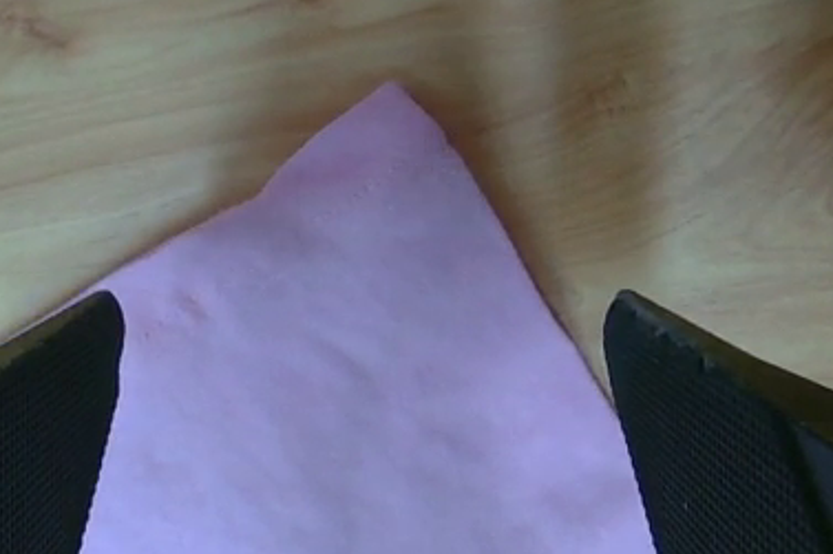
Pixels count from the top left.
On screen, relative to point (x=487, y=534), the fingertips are higher.
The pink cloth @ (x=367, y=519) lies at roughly 7.7 in from the camera.
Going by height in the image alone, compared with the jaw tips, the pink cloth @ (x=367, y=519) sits lower.
